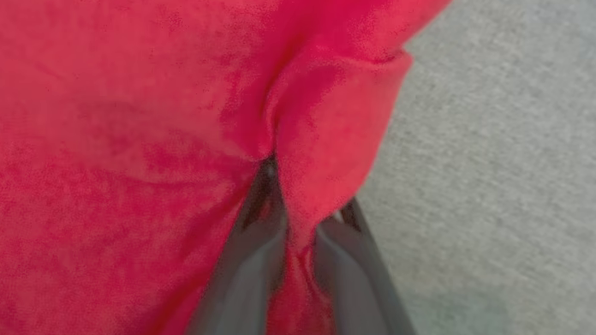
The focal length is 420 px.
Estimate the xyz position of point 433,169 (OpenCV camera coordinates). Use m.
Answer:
(0.041, 0.000, 0.128)

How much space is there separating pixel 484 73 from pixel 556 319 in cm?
8.1

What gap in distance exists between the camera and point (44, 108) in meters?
0.11

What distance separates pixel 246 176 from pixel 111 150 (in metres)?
0.04

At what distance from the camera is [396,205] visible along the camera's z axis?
0.413 feet

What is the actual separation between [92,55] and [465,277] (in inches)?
4.85

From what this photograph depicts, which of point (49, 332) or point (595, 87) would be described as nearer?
point (49, 332)

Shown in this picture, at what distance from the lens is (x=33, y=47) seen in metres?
0.10

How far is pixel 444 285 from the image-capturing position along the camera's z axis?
12.7 centimetres

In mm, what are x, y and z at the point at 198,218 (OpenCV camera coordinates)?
(-27, 14, 116)

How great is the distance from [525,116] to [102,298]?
0.448ft

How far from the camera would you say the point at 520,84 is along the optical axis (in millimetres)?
133

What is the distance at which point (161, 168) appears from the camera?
11.5 cm

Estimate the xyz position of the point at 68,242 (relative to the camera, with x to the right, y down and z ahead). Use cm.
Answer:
(-6.1, 2.0, 11.3)

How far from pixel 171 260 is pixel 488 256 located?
0.307 feet

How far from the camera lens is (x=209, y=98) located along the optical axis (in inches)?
4.47

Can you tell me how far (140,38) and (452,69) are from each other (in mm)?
92

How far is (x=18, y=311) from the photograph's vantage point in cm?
11.2

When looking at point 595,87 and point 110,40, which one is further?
point 595,87

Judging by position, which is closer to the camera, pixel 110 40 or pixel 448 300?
pixel 110 40

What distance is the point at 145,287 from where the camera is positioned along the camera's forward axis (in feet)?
0.38
